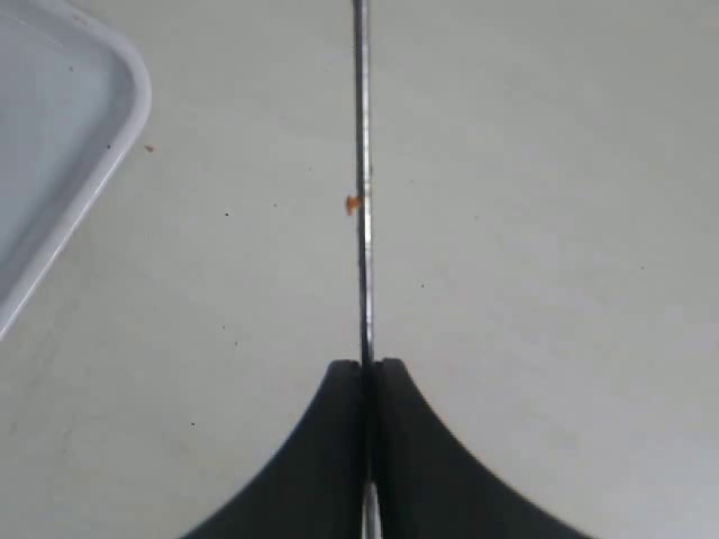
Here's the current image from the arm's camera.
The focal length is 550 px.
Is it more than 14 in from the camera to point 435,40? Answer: No.
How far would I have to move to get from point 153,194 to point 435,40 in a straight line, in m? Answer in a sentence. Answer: A straight line from point 153,194 to point 435,40 would be 0.142 m long.
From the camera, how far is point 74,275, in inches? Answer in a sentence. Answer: Looking through the camera, point 74,275 is about 8.7 in away.
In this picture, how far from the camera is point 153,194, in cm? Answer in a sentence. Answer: Point 153,194 lies at roughly 22.9 cm from the camera.
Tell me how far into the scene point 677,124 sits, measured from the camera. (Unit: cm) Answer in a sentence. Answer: From where the picture was taken, point 677,124 is about 26.7 cm away.
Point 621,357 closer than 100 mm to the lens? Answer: No.
